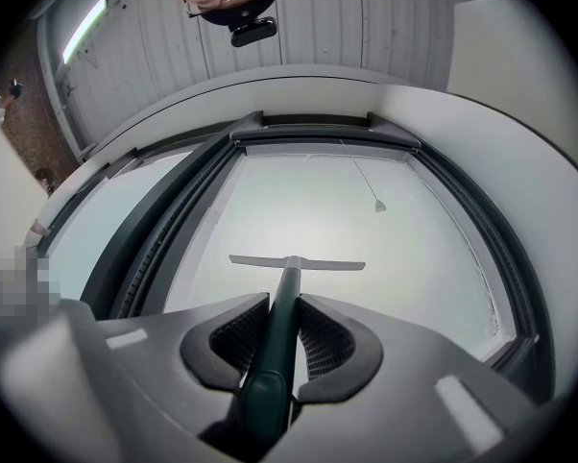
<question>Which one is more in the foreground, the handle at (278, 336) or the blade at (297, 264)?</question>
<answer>The handle is the nearer one.</answer>
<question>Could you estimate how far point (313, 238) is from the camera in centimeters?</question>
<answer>29.3 cm, roughly.</answer>
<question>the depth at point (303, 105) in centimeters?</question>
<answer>89.3 cm.</answer>
